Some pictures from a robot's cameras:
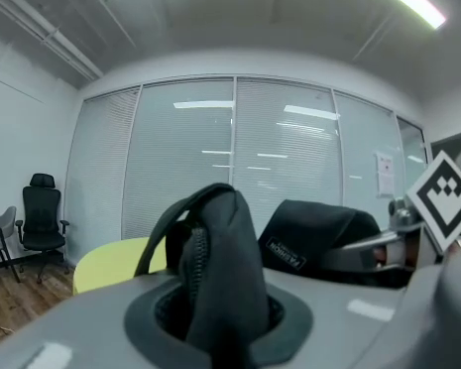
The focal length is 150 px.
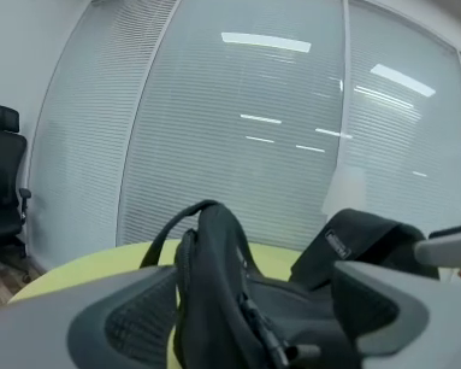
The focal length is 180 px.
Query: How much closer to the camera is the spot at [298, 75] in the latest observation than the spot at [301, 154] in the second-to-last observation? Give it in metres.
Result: 0.60 m.
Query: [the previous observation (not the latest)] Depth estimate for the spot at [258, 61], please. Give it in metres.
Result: 1.50 m.
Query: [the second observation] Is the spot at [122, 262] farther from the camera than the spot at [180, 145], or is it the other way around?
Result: The spot at [180, 145].
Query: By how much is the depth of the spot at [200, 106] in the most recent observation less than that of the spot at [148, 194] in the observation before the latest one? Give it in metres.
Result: 0.44 m.
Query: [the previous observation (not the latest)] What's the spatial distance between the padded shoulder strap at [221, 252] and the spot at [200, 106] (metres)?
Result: 1.64 m.
